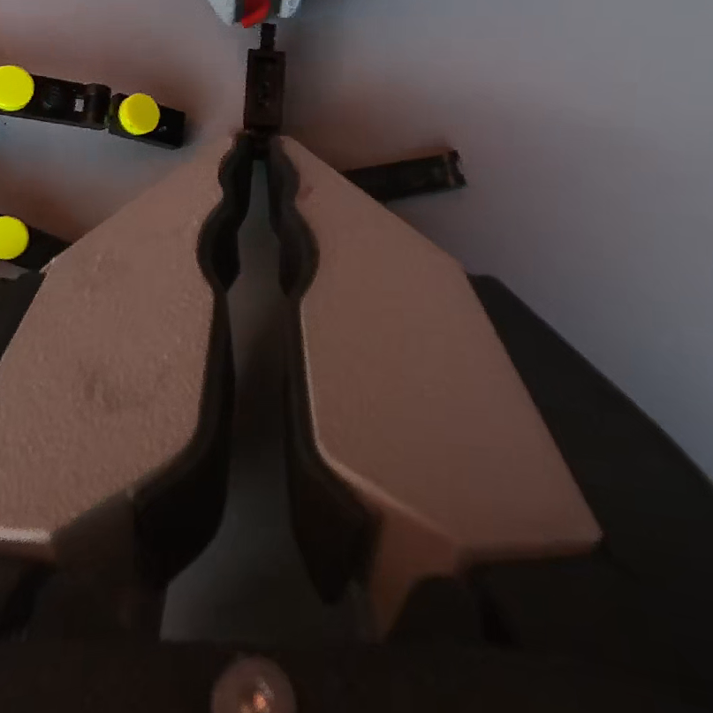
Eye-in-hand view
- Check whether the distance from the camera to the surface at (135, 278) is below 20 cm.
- Yes.
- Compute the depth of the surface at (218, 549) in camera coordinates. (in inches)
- Approximately 5.7 in.
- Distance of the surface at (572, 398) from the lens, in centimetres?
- Approximately 8.5 cm.
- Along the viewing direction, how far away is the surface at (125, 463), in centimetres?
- Approximately 7.2 cm.
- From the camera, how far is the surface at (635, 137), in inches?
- Approximately 6.7 in.
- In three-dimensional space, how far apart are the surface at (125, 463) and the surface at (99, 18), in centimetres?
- Approximately 11.4 cm.
